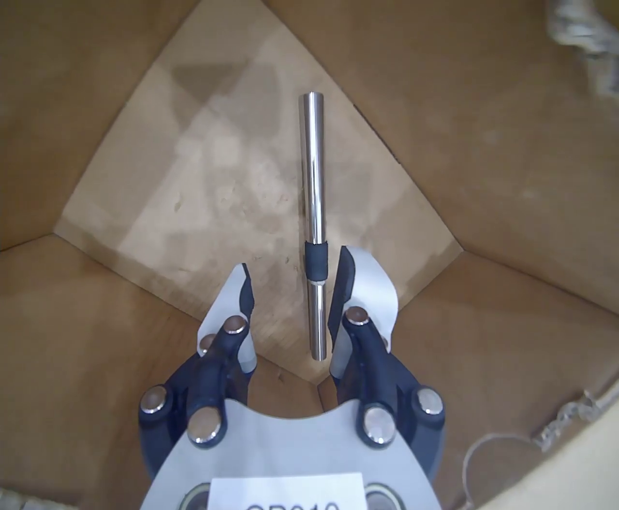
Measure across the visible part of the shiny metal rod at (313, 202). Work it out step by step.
Physical size ≈ 22.8 cm
Edges: (310, 92), (318, 360)
Size in the image = √((318 − 310)² + (360 − 92)²) = 268 px
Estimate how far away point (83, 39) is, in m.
0.088
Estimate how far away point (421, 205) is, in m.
0.214
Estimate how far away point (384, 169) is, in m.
0.195
